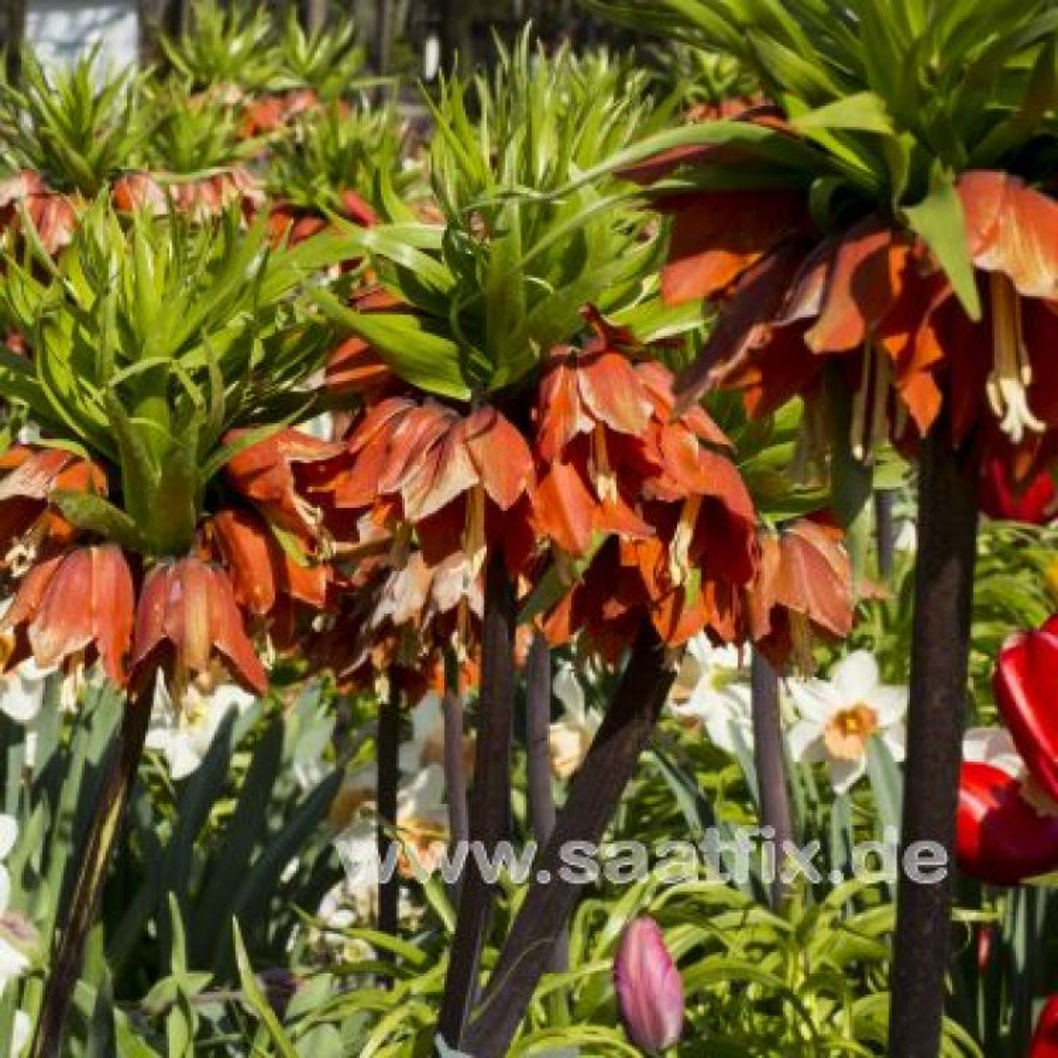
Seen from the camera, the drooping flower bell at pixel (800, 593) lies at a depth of 140 cm.
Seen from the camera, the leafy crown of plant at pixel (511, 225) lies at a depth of 125 cm.
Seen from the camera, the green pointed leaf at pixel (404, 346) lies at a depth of 130 cm.
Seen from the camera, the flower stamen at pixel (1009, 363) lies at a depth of 105 cm.
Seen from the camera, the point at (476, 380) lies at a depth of 131 cm.
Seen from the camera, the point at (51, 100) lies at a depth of 209 cm.
